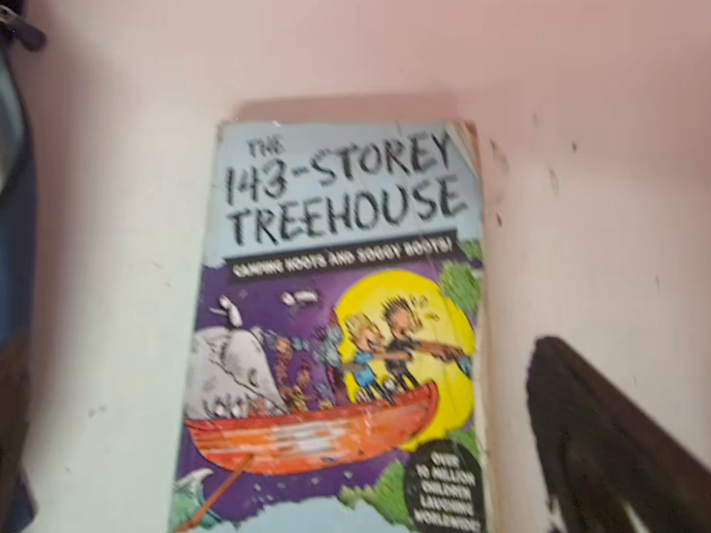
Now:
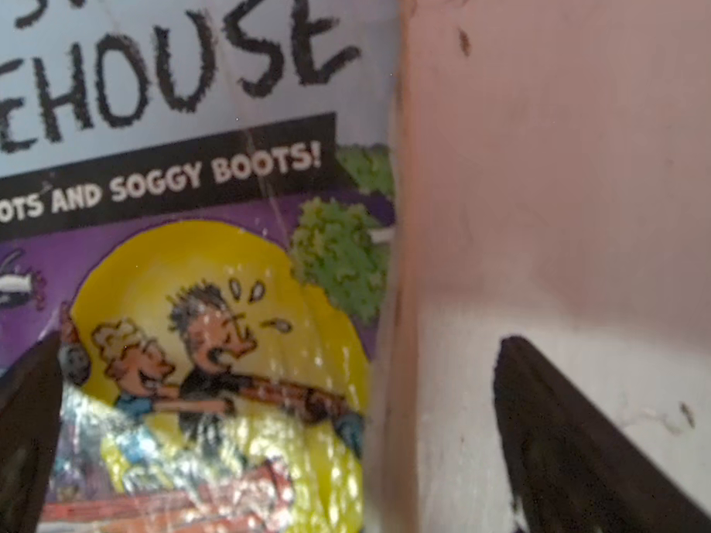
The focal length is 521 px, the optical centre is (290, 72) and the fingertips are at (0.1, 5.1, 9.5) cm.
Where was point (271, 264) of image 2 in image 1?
[429, 289]
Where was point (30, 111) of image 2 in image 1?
[323, 219]
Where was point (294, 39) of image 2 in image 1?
[440, 199]
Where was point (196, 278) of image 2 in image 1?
[395, 295]
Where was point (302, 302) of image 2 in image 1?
[443, 306]
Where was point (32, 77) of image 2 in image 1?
[325, 206]
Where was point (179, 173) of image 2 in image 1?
[390, 250]
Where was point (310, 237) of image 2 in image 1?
[446, 277]
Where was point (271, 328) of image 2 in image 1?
[429, 318]
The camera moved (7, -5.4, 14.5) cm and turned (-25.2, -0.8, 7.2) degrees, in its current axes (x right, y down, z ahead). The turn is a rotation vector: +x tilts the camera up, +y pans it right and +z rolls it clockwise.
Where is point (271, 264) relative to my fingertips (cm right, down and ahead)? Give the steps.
Same point in image 1: (429, 289)
Lens distortion: small, but non-square pixels can throw off triangulation
Estimated depth ≈ 9.0 cm
Right of the camera ≈ -0.3 cm
Down from the camera ≈ 3.1 cm
Offset = (right, down, depth) − fingertips = (-0.3, 3.1, 9.0) − (0.1, 5.1, 9.5) = (-0.4, -2.0, -0.5) cm
Between the fingers? no
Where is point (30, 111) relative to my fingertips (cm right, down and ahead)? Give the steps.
Same point in image 1: (323, 219)
Lens distortion: small
With the camera's turn undone = (323, 219) rotated by (25.2, 0.8, -7.2) degrees = (333, -20)
Disparity in x = 333 − 30 = 303 px
Pixels from centre = 333 − 290 = 43 px
Depth = (focal length × move right − pixels from centre × move ahead) ÷ disparity = (521 × 7 − 43 × 14.5) ÷ 303 = (3647 − 623.5) ÷ 303 = 3023.5 ÷ 303 = 10.0 cm
Right of the camera = (x − centre x) × depth ÷ focal length = (30 − 290) × 10.0 ÷ 521 = -5.0 cm
Down from the camera = (y − centre y) × depth ÷ focal length = (111 − 72) × 10.0 ÷ 521 = 0.7 cm
Offset = (right, down, depth) − fingertips = (-5.0, 0.7, 10.0) − (0.1, 5.1, 9.5) = (-5.1, -4.4, 0.5) cm
Between the fingers? no
